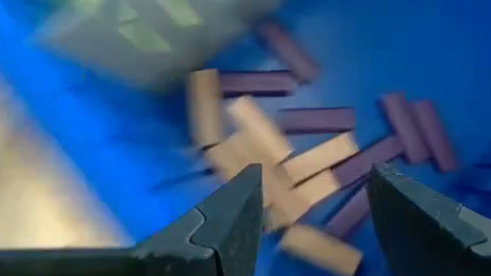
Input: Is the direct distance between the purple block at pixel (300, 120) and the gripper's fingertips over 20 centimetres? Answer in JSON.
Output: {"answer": true}
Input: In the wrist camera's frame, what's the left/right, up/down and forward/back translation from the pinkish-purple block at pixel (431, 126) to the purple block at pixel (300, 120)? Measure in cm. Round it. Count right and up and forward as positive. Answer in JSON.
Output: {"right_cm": -13, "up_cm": 1, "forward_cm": 0}
